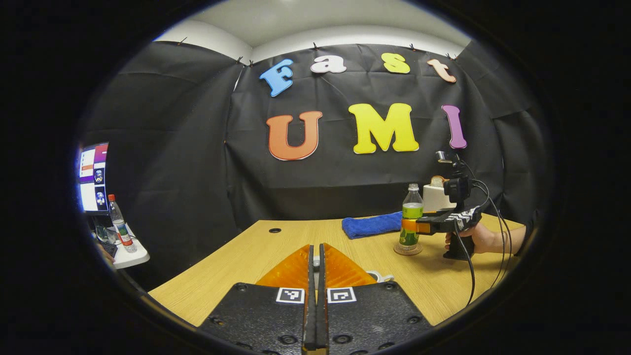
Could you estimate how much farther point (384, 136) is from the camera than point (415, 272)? 43.7 centimeters
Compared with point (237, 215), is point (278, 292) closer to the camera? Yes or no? yes
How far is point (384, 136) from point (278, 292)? 77.7 centimeters
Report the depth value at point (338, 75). 73.1 centimeters
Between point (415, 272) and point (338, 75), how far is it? 107.1 centimeters
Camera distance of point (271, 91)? 82.2 centimeters
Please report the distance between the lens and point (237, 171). 82.4 centimeters
